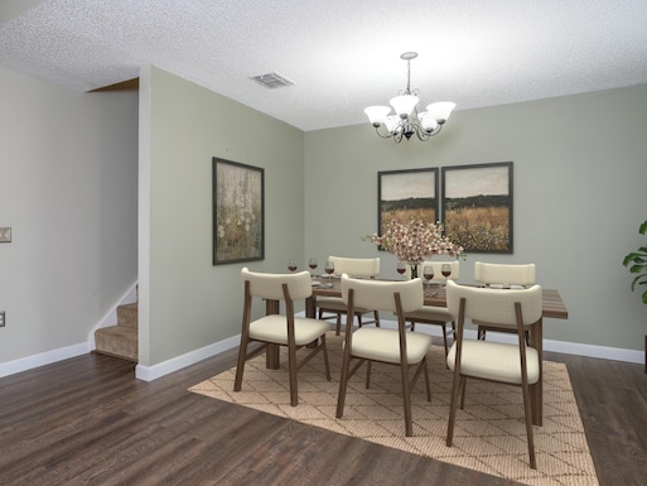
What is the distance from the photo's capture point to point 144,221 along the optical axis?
10.8 feet

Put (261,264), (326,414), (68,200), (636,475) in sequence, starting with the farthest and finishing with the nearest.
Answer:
(261,264) → (68,200) → (326,414) → (636,475)

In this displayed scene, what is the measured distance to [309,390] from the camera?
3144mm

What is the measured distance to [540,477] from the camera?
208 centimetres

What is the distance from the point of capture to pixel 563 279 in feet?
13.9

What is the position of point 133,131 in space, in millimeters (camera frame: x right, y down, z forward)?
(-2195, -1279, 4394)

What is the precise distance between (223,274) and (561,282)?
11.6ft

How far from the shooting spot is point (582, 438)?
2.46m

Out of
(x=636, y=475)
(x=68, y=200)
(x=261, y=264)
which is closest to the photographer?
(x=636, y=475)

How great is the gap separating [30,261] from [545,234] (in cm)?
508

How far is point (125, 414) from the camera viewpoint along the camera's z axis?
2660 millimetres

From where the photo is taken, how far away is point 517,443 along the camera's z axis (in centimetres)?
240

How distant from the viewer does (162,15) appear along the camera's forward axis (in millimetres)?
2512

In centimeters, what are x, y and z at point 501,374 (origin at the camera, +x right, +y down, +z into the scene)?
(98, 72, 225)

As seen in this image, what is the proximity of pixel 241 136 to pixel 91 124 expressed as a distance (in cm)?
154

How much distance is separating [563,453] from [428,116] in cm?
248

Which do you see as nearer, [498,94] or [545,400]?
[545,400]

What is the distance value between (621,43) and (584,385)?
268cm

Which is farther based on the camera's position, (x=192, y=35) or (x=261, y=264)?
(x=261, y=264)

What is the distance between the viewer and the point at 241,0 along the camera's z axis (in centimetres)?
235

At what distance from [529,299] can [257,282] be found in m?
1.75

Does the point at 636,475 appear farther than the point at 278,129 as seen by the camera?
No

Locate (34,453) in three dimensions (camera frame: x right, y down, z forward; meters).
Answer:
(-1.61, 1.17, 2.17)
